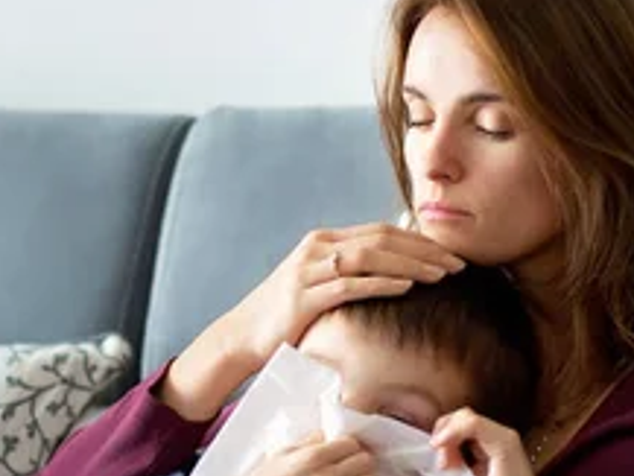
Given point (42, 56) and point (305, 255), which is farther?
point (42, 56)

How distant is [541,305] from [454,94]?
0.20 metres

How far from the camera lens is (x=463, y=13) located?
1.63m

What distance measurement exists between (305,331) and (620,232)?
28 cm

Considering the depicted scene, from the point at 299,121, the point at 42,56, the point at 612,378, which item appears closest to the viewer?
the point at 612,378

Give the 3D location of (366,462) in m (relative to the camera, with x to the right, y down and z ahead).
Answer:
(0.04, 0.17, 1.53)

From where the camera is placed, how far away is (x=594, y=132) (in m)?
1.61

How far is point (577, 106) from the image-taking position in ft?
5.28

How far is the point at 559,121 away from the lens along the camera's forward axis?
62.9 inches

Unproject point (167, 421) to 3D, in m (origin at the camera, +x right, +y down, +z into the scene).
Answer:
(-0.13, 0.16, 1.75)

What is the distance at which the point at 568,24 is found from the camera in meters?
1.62

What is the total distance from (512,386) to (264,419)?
20 centimetres

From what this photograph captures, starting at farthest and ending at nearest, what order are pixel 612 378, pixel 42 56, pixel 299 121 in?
1. pixel 42 56
2. pixel 299 121
3. pixel 612 378

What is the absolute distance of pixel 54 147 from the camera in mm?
2168

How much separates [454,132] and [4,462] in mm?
614

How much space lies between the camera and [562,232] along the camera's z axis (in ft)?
5.48

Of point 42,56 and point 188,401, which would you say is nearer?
point 188,401

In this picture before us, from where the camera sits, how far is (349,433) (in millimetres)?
1539

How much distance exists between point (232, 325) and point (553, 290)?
0.28 metres

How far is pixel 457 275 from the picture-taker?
5.32 feet

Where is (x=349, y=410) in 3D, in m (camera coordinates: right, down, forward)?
(0.03, 0.14, 1.55)

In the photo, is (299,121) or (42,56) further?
(42,56)

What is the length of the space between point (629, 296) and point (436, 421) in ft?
0.66
